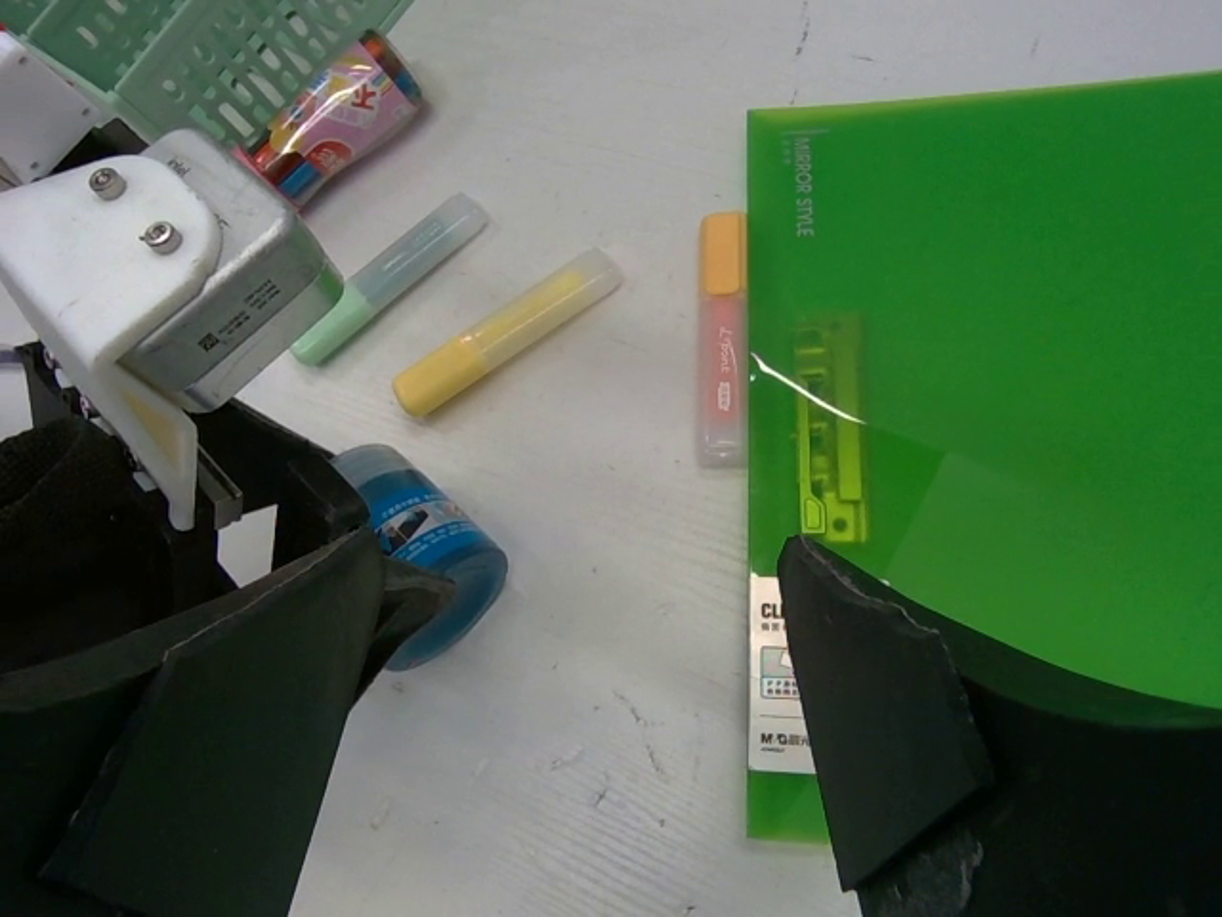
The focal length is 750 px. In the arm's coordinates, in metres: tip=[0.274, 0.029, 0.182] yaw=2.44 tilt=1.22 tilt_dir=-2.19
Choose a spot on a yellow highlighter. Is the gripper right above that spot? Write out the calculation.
Yellow highlighter: pixel (587, 277)
Where the gripper would land: (686, 640)
Gap right in the picture ≈ -0.040 m
Gap up in the picture ≈ 0.164 m
Picture right, in the arm's axes = (cos(yaw), sin(yaw)) = (cos(2.44), sin(2.44)) = (-0.764, 0.645)
Picture up, in the arm's axes = (-sin(yaw), cos(yaw)) = (-0.645, -0.764)
Move = gap right × picture right + gap up × picture up = -0.040 × (-0.764, 0.645) + 0.164 × (-0.645, -0.764) = (-0.075, -0.151) m
Target = tip + move = (0.274, 0.029) + (-0.075, -0.151) = (0.199, -0.122) m
Distance to move = √((-0.075)² + (-0.151)²) = 0.169 m
Lined up (within 0.02 m)? 0.169 ≥ 0.02, so no
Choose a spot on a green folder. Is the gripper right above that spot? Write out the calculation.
Green folder: pixel (986, 272)
Where the gripper would land: (686, 640)
Gap right in the picture ≈ 0.132 m
Gap up in the picture ≈ 0.148 m
Picture right, in the arm's axes = (cos(yaw), sin(yaw)) = (cos(2.44), sin(2.44)) = (-0.764, 0.645)
Picture up, in the arm's axes = (-sin(yaw), cos(yaw)) = (-0.645, -0.764)
Move = gap right × picture right + gap up × picture up = 0.132 × (-0.764, 0.645) + 0.148 × (-0.645, -0.764) = (-0.196, -0.028) m
Target = tip + move = (0.274, 0.029) + (-0.196, -0.028) = (0.078, 0.001) m
Distance to move = √((-0.196)² + (-0.028)²) = 0.198 m
Lined up (within 0.02 m)? 0.198 ≥ 0.02, so no
